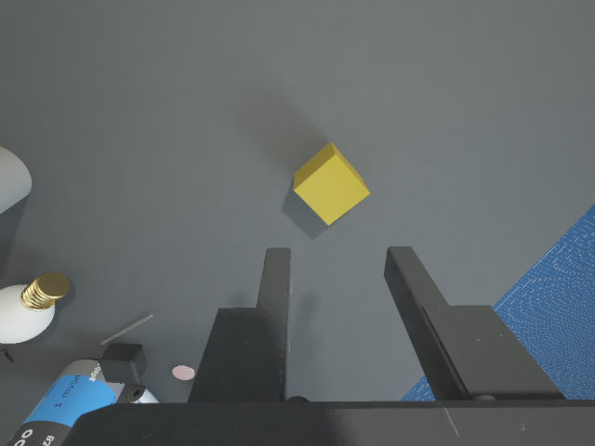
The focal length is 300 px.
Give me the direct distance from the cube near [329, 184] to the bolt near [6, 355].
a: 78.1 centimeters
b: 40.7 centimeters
b
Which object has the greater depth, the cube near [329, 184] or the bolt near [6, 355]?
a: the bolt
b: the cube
a
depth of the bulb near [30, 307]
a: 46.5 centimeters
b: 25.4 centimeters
b
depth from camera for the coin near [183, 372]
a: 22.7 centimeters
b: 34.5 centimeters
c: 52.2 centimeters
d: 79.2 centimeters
b
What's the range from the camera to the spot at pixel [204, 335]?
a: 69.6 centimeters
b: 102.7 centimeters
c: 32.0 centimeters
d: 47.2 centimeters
c
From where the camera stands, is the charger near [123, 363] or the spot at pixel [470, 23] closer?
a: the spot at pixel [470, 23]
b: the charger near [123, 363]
a
